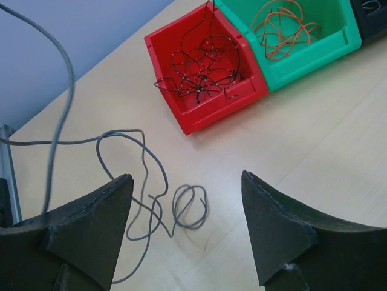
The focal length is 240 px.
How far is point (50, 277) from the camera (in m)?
0.066
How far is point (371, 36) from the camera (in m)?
0.278
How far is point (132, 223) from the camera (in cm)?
30.4
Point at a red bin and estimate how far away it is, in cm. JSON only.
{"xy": [225, 109], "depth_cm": 30.1}
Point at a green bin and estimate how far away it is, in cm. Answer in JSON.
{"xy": [305, 62], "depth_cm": 28.7}
